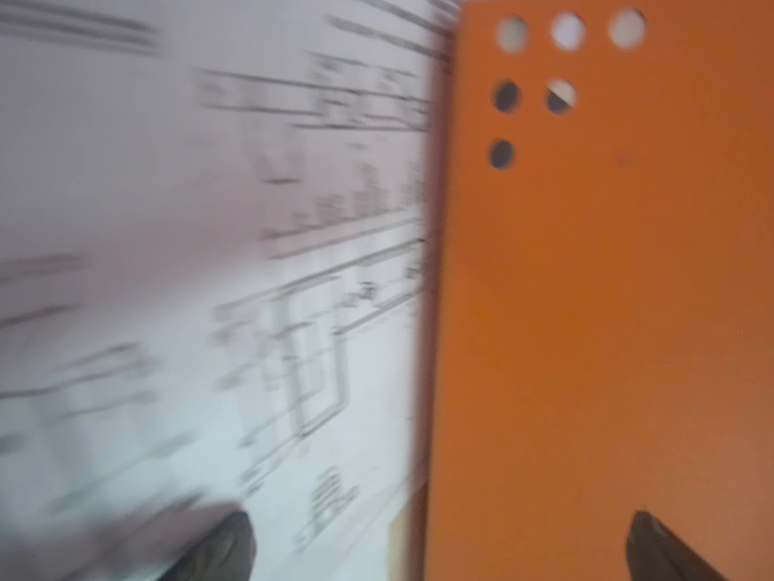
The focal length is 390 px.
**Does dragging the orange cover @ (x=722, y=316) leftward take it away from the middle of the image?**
No.

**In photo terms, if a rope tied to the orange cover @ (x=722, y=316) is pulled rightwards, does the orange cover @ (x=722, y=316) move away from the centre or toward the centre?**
Away from the centre.

